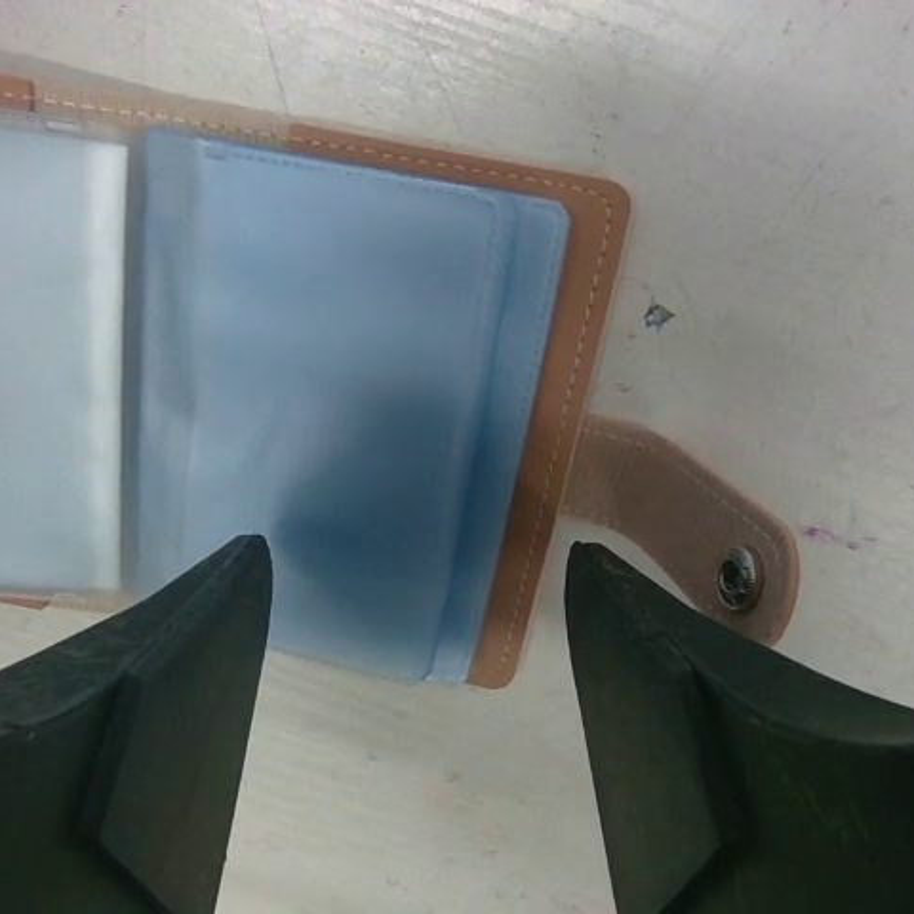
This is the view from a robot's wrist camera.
Input: How far forward is the card holder at [210, 322], measured from the fingertips along where the gripper points (millimeters)?
Output: Roughly 30mm
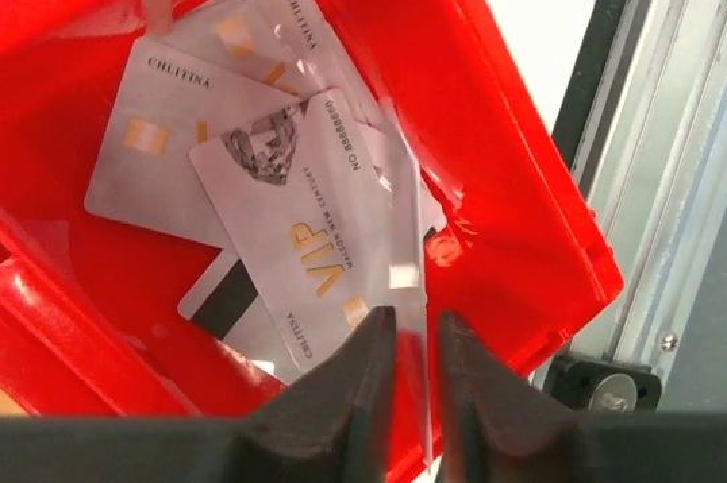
Input: How far forward is the white card at [185, 99], measured from the fingertips along where the gripper points (millimeters)?
Output: Roughly 66mm
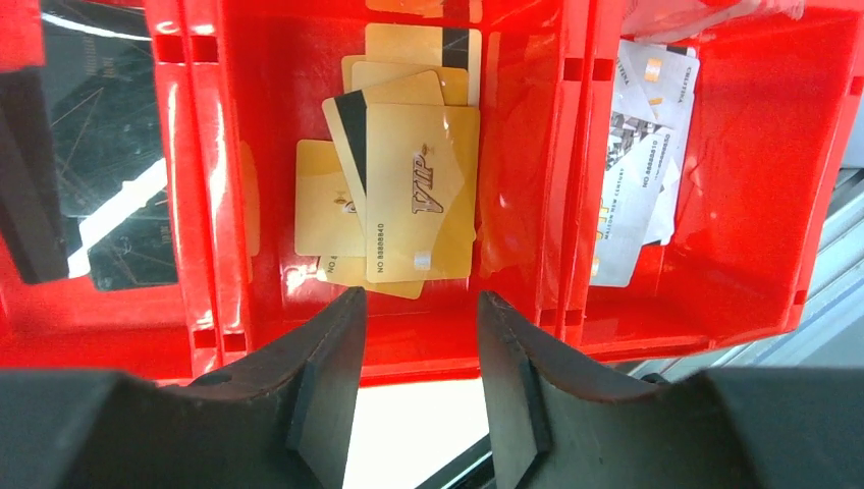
Input: How far forward is the gold card at [421, 170], measured from the fingertips along where the gripper points (millimeters)?
Output: Roughly 82mm
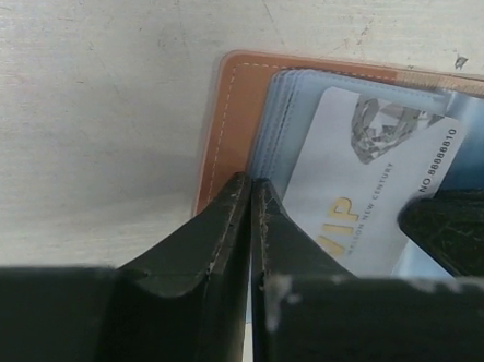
Input: How far forward is the white VIP card at [380, 147], measured from the fingertips along where the gripper points (millimeters)?
Output: Roughly 16mm
